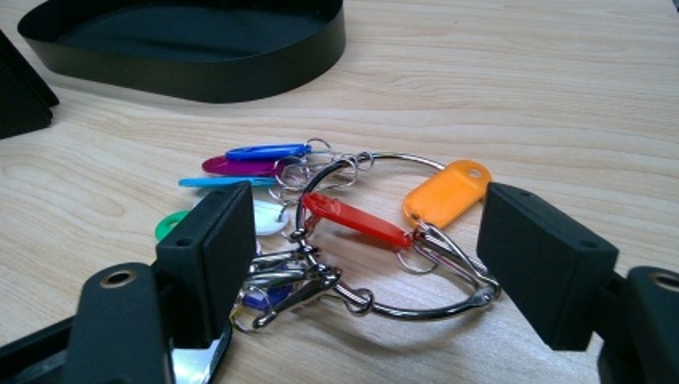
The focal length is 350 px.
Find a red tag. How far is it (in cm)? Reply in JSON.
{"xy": [353, 218], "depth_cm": 13.5}
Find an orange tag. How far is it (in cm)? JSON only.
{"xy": [444, 192], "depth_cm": 15.4}
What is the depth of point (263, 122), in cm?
21.6
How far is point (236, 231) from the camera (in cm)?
8.6
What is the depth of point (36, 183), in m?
0.197
